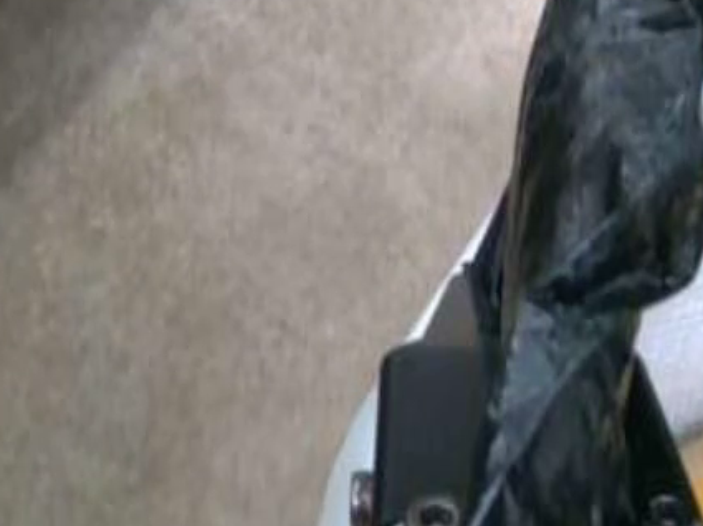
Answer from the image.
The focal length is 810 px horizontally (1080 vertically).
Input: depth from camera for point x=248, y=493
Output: Its depth is about 47.5 centimetres.
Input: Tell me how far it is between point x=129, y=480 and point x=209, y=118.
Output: Close to 22.6 centimetres.
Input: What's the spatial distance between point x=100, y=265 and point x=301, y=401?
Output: Best guess: 14.8 centimetres.
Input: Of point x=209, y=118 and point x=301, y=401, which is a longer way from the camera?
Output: Point x=209, y=118 is farther.
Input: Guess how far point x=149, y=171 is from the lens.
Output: Close to 58.2 centimetres.
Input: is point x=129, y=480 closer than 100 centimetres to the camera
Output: Yes.
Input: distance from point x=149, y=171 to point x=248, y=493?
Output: Around 19.9 centimetres, point to point.
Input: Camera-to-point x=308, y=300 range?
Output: 54.7 centimetres.
